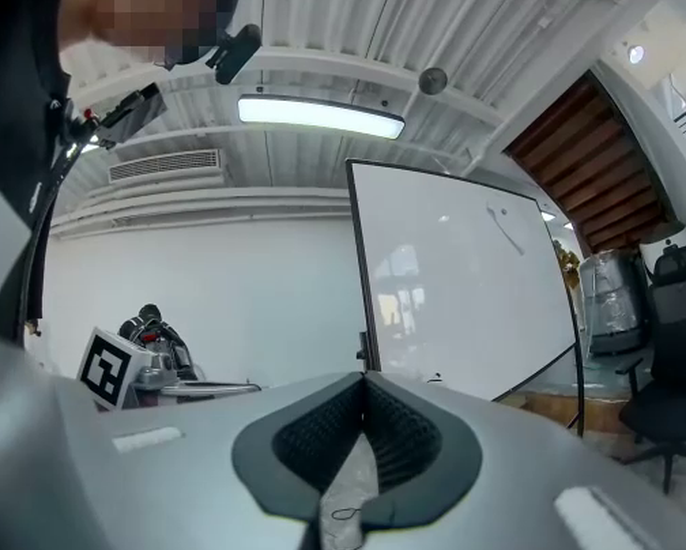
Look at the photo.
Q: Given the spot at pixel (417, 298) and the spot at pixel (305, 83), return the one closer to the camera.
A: spot at pixel (417, 298)
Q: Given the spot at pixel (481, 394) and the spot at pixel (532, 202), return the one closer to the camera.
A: spot at pixel (481, 394)
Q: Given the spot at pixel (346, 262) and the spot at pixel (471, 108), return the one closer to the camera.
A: spot at pixel (471, 108)
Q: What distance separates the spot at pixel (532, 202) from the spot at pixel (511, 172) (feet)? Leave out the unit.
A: 5
